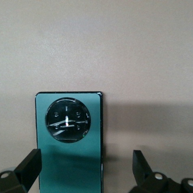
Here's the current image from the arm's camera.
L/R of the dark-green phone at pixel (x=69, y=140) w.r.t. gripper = left
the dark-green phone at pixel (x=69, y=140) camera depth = 162 mm
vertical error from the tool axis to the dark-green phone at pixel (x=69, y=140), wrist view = 14 mm up
